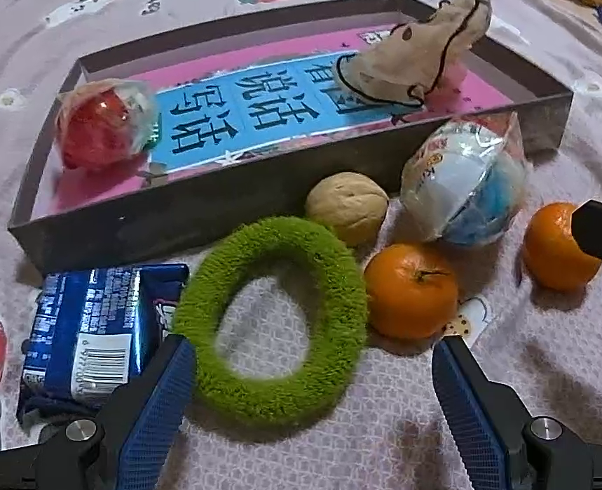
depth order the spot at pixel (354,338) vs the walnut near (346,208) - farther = walnut near (346,208)
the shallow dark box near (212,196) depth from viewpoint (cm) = 17.9
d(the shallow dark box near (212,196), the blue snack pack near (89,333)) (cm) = 7.6
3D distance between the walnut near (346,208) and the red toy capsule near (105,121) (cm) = 13.1
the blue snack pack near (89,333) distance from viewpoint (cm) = 14.1
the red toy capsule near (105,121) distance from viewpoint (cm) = 19.9
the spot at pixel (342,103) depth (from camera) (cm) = 26.0
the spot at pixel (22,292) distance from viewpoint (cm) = 17.2
